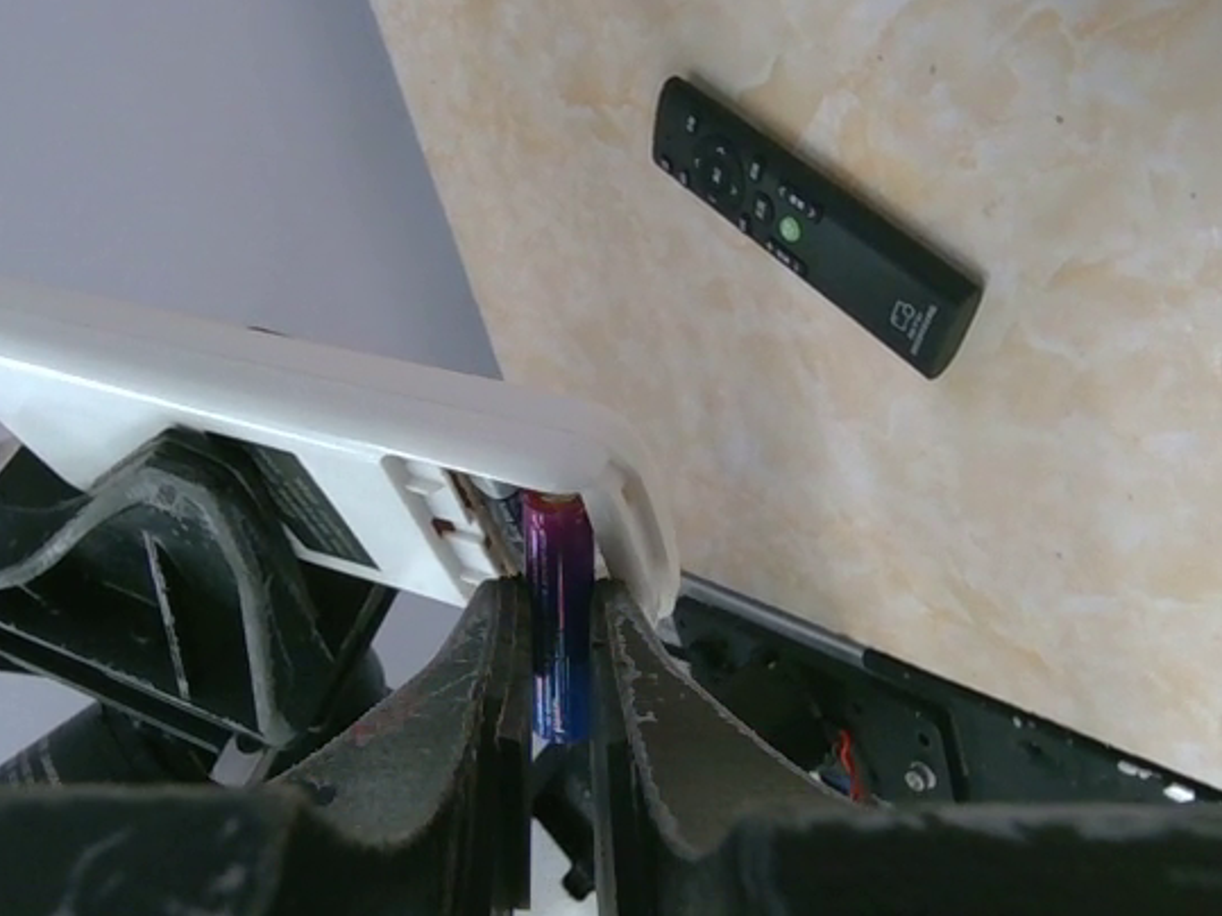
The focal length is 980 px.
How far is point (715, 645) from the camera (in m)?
0.552
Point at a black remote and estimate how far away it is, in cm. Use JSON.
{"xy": [878, 273], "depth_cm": 33.0}
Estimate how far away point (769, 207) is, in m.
0.357
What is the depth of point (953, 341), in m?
0.325
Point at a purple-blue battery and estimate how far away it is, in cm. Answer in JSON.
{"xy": [556, 529], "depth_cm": 13.1}
